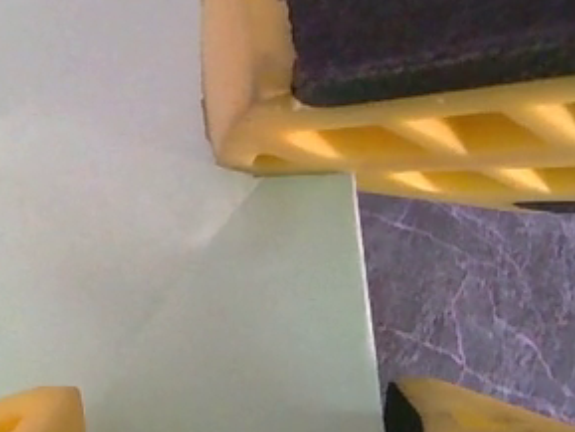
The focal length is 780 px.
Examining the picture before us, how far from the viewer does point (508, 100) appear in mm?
52

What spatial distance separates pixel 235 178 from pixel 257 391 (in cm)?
3.9

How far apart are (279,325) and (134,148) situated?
0.046 m

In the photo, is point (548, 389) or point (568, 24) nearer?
point (568, 24)

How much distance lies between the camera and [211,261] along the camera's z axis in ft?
0.415

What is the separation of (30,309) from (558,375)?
0.089 meters

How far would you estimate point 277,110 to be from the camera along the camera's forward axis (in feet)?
0.205

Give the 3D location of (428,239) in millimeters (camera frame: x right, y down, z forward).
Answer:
(25, 4, 144)

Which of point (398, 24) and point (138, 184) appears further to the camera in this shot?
point (138, 184)

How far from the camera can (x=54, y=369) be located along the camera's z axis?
0.126m

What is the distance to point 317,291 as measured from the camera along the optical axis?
116 mm

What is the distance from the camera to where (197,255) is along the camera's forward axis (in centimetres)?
13.1

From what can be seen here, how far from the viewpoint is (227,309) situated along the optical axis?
0.121 meters

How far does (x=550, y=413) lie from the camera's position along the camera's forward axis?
13.6 centimetres

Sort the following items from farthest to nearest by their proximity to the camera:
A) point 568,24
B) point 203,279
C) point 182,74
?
point 182,74
point 203,279
point 568,24

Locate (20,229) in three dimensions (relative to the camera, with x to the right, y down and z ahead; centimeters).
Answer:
(-4.7, 0.2, 13.4)

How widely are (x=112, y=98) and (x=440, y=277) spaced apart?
68mm

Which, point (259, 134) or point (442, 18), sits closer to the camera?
point (442, 18)

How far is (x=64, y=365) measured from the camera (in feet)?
0.414

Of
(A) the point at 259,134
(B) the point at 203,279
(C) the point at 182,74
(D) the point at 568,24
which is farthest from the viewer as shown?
(C) the point at 182,74

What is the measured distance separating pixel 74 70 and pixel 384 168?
0.293ft

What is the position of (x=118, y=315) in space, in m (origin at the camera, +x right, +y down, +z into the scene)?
(-0.028, 0.016, 0.129)
